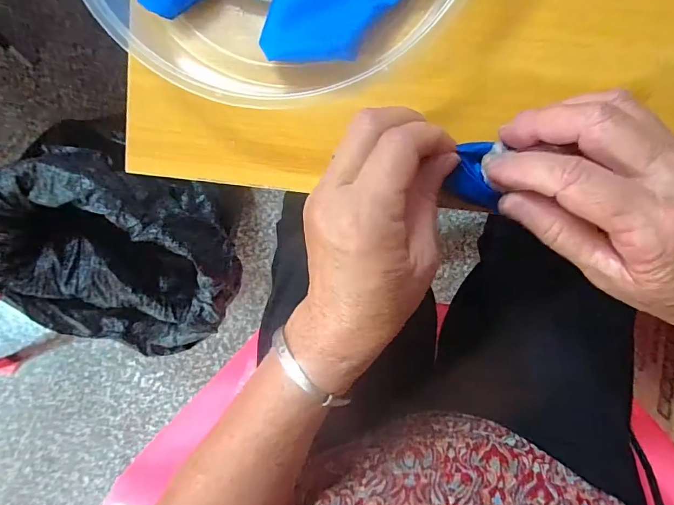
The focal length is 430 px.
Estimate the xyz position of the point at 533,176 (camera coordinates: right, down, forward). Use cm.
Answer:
(8.8, -3.4, 18.3)

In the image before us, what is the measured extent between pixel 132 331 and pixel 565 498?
23.52 inches

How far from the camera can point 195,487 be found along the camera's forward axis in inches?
10.19

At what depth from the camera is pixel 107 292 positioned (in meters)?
0.618

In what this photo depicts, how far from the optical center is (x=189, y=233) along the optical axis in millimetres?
556

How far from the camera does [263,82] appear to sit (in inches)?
10.10

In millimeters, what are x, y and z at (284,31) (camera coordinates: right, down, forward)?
(-29, -124, 233)

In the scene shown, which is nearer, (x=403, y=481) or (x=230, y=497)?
(x=230, y=497)

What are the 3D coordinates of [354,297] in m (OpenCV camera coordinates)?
(0.009, 0.020, 0.200)

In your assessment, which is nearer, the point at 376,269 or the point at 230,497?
the point at 376,269

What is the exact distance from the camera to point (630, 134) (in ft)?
0.552

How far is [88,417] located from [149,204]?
615mm

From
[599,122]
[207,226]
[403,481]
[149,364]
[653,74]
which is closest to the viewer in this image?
[599,122]

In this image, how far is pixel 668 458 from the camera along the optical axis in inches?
16.17

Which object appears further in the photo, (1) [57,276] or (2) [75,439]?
(2) [75,439]

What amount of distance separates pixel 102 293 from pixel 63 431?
542 mm

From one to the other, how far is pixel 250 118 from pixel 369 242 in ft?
0.444

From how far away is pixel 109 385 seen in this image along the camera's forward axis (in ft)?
3.119

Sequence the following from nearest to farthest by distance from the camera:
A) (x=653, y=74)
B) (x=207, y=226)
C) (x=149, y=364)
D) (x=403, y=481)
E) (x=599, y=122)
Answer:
(x=599, y=122) < (x=653, y=74) < (x=403, y=481) < (x=207, y=226) < (x=149, y=364)

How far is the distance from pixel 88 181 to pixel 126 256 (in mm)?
130

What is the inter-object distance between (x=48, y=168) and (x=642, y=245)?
1.922ft

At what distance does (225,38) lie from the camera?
10.04 inches

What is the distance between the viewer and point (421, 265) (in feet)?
0.662
